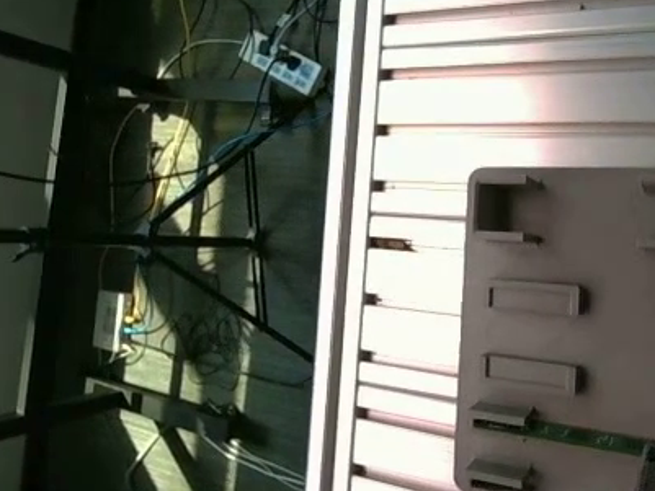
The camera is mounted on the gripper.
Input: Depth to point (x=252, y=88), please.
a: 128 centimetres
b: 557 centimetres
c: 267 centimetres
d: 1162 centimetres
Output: a: 128 centimetres
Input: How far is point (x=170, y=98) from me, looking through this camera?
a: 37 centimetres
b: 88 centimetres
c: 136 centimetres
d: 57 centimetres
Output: c: 136 centimetres
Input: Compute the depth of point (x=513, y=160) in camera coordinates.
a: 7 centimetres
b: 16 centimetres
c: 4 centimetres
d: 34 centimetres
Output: d: 34 centimetres
